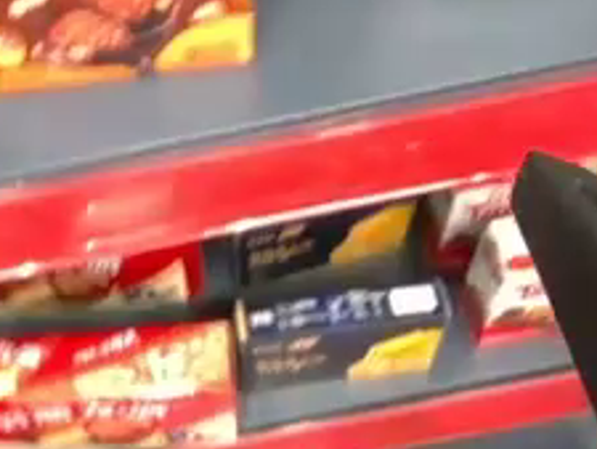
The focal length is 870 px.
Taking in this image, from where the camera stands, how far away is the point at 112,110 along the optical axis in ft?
1.295

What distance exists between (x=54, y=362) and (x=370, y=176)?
1.135ft

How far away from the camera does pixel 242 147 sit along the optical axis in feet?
1.276

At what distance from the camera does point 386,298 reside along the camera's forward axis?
721mm

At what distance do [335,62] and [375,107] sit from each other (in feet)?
0.100

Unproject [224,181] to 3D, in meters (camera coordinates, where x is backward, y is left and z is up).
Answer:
(-0.393, 0.034, 0.019)

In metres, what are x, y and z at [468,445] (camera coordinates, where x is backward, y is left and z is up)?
(-1.183, -0.207, -0.279)

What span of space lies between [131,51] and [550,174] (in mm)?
292

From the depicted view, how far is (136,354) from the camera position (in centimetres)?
65.9

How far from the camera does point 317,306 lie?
71.0 centimetres

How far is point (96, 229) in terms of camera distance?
385mm

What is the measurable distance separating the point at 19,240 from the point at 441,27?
0.219m

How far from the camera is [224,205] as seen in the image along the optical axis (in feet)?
1.311

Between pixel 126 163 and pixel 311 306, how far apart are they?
1.151 ft

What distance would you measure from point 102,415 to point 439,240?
338mm

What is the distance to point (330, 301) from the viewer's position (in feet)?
2.347

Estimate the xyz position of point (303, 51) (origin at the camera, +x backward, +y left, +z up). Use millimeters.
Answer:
(-417, -1, 81)

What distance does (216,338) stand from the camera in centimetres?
67.1
